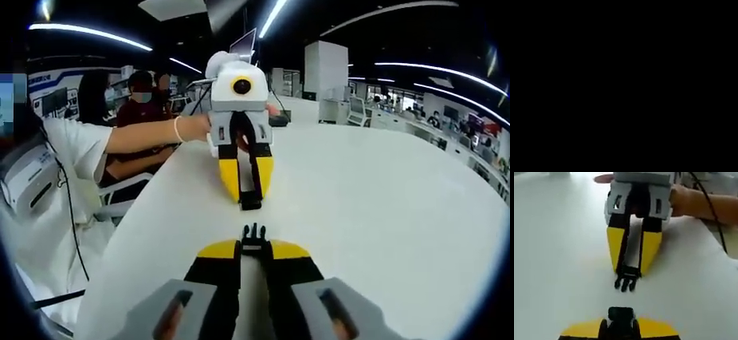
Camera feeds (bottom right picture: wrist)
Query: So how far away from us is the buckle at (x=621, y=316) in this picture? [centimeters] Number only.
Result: 13.3
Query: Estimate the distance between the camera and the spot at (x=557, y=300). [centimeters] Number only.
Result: 15.1
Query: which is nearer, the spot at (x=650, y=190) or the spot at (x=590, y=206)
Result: spot at (x=650, y=190)
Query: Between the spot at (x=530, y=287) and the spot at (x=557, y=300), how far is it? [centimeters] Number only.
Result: 3.7
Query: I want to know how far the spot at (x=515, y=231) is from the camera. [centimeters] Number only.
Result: 25.9
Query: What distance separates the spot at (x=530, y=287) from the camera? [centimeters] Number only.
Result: 16.0
